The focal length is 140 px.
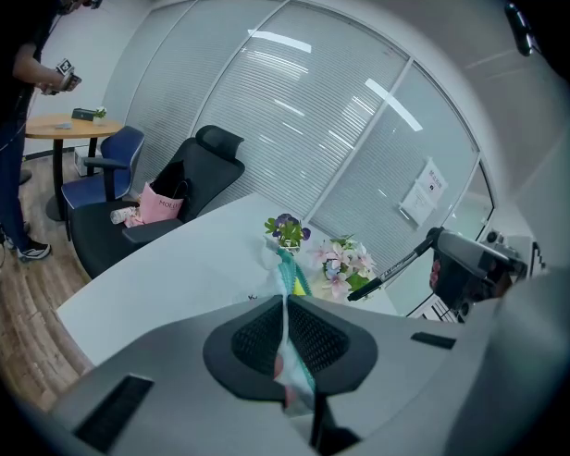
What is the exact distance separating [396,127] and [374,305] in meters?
1.148

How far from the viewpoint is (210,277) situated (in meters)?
0.259

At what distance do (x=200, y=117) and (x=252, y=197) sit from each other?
77.3cm

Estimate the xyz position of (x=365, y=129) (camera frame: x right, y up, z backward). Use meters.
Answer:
(0.535, 0.662, -0.744)

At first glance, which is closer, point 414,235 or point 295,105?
point 295,105

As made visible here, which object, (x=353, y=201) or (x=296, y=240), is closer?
(x=296, y=240)

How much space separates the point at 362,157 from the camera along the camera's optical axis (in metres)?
0.819

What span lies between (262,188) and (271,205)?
17.1cm

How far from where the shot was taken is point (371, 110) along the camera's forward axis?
2.261 ft

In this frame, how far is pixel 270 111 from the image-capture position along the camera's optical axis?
754 mm

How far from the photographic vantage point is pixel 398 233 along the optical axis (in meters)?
0.975

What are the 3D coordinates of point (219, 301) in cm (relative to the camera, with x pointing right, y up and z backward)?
(-12.1, -13.8, -22.7)

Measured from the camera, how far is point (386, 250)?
103.4 cm

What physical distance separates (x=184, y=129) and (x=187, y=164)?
0.436 metres

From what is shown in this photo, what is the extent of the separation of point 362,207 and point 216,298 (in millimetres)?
1025

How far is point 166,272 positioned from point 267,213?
56.8cm

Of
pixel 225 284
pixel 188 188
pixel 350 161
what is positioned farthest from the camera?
pixel 350 161

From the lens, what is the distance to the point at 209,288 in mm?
237

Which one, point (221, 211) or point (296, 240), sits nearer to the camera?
point (296, 240)

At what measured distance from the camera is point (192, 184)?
2.233ft

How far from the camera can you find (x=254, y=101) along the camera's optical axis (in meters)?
0.729

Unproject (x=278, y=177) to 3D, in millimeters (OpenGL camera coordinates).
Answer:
(-40, 344, -909)

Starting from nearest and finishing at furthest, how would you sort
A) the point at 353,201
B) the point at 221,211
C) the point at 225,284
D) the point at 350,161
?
the point at 225,284 → the point at 221,211 → the point at 350,161 → the point at 353,201
